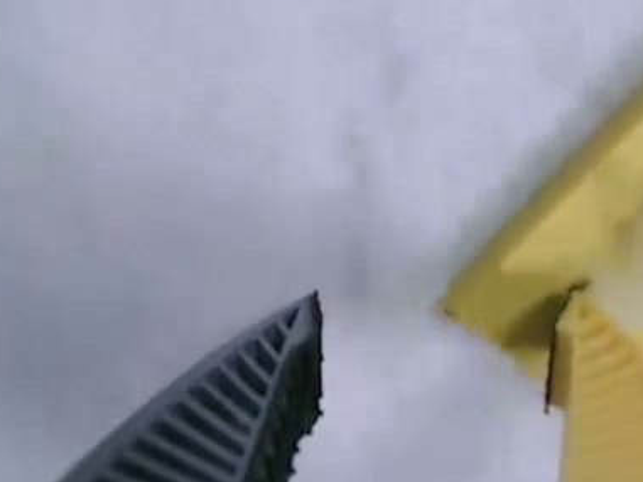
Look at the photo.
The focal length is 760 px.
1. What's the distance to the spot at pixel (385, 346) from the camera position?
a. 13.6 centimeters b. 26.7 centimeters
a
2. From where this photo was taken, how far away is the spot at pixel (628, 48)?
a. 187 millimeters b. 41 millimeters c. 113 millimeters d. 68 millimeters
c
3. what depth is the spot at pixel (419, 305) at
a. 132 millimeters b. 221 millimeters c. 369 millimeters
a
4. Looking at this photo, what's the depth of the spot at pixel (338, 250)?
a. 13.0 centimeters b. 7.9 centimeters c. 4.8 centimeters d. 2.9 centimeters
a
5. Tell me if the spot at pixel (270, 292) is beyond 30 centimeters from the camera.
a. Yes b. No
b
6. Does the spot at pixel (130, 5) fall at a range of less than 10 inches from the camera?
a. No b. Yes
b
